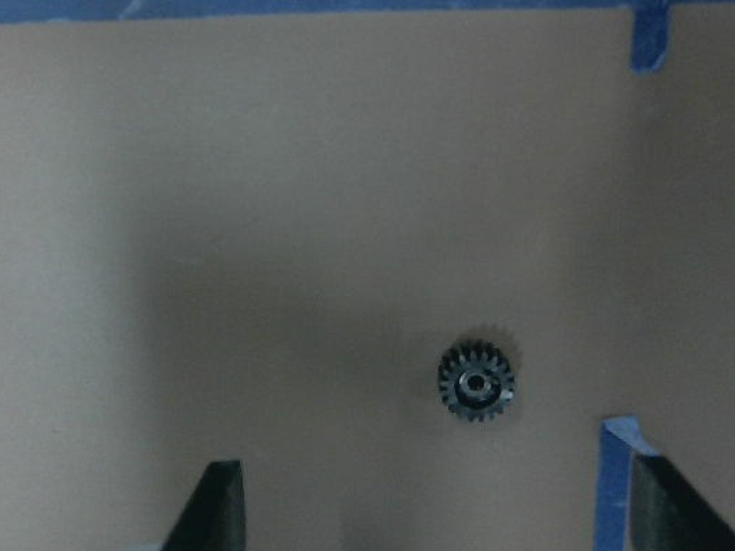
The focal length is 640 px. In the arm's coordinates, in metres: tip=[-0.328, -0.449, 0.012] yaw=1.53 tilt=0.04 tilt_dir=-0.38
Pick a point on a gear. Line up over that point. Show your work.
Gear: pixel (476, 377)
Where the gripper would land: (426, 413)
Offset right in the picture ≈ 0.014 m
Offset up in the picture ≈ 0.013 m
Picture right, in the arm's axes = (cos(yaw), sin(yaw)) = (cos(1.53), sin(1.53)) = (0.041, 0.999)
Picture up, in the arm's axes = (-sin(yaw), cos(yaw)) = (-0.999, 0.041)
Move = offset right × picture right + offset up × picture up = 0.014 × (0.041, 0.999) + 0.013 × (-0.999, 0.041) = (-0.012, 0.015) m
Target = tip + move = (-0.328, -0.449) + (-0.012, 0.015) = (-0.340, -0.434) m
Length of the move = √((-0.012)² + 0.015²) = 0.019 m
Already lined up (within 0.02 m)? 0.019 < 0.02, so yes
